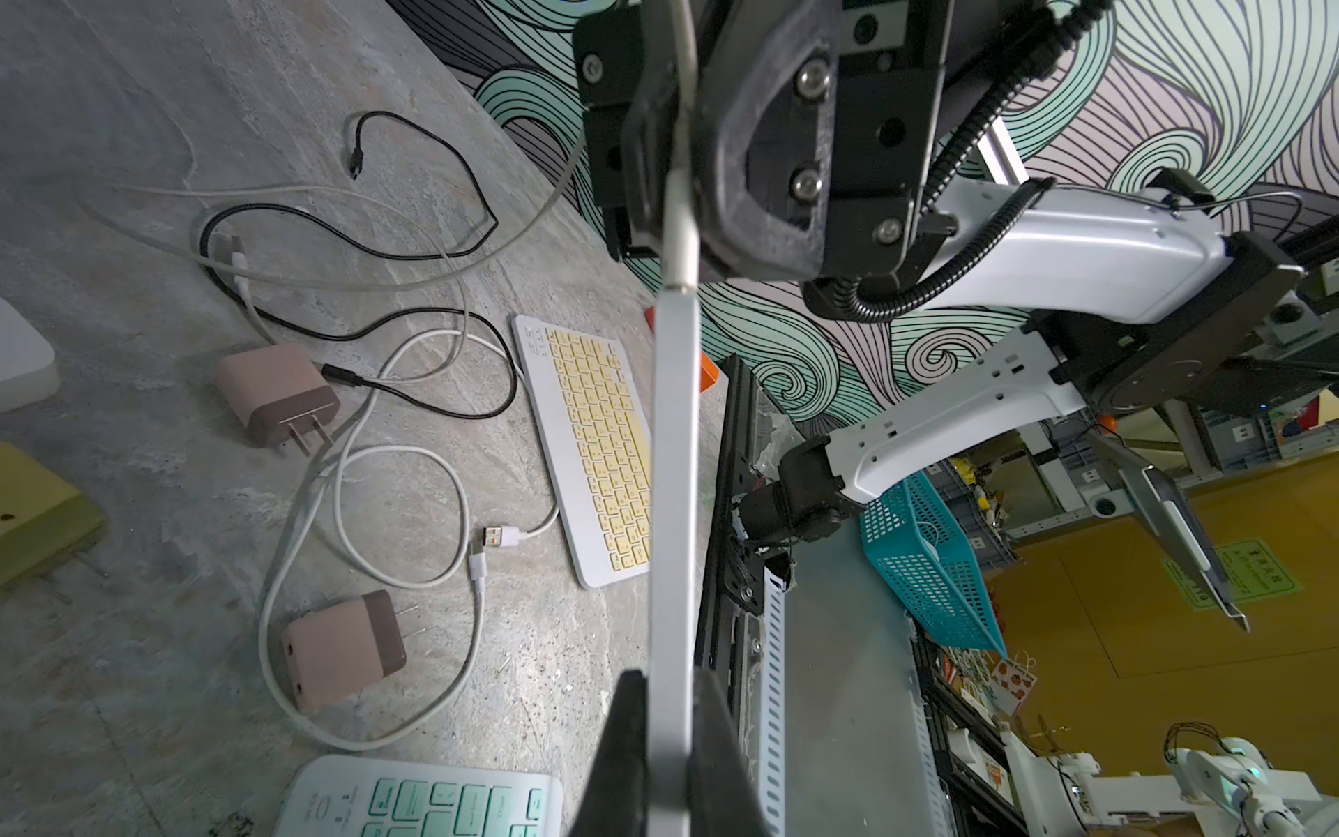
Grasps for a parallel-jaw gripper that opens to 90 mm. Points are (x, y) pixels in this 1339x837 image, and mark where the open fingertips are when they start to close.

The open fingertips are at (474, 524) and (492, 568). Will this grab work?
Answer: No

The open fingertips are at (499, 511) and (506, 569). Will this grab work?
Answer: Yes

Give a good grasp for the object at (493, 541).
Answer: [[497, 511], [510, 568]]

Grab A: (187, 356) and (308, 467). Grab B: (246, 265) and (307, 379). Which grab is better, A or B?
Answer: A

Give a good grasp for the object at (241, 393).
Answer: [[246, 343], [310, 466]]

